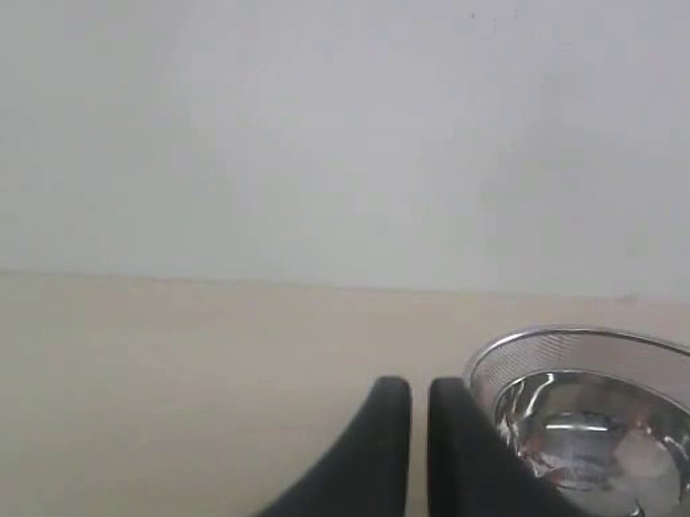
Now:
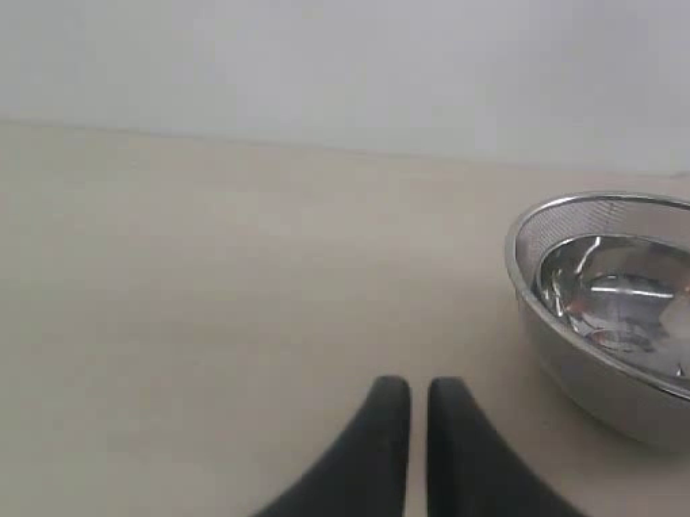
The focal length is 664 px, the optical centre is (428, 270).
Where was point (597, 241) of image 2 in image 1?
[549, 378]
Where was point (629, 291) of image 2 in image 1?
[584, 428]
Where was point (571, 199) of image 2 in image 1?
[521, 335]
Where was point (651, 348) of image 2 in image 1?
[608, 486]
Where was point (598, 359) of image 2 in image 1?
hidden
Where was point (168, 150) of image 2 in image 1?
[121, 294]
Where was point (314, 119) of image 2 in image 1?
[270, 258]
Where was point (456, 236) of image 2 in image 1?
[412, 371]
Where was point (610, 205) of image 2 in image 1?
[559, 338]
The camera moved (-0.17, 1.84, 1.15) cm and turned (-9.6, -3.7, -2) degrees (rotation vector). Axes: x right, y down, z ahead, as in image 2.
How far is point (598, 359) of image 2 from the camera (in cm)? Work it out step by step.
Same point in image 1: hidden, so can't triangulate
Depth by eye ≈ 30.5 cm
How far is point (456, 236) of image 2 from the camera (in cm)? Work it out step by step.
Same point in image 1: (412, 371)
Lens distortion: small
Without the rotation = (412, 371) rotated by (9.6, 3.7, 2) degrees = (453, 259)
Shift in y = 259 − 236 = 23 px
Pixels from centre = 259 − 270 = -11 px
Depth = (focal length × move down − pixels from centre × move ahead) / shift = (664 × 1.84 − (-11) × 1.15) / 23 = (1221.76 − (-12.65)) / 23 = 1234.41 / 23 = 53.7 cm
